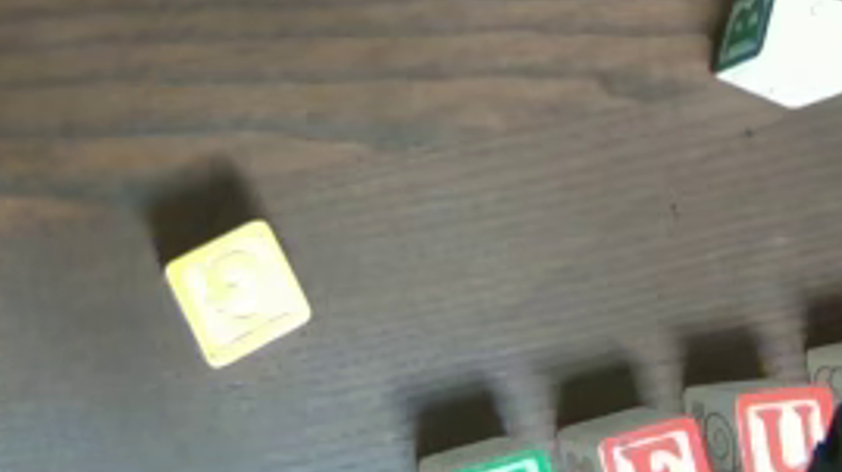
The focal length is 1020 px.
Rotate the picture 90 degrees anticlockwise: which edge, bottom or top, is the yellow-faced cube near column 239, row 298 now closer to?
bottom
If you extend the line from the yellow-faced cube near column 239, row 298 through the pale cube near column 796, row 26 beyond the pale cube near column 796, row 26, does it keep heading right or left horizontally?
right
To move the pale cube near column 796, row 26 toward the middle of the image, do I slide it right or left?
left
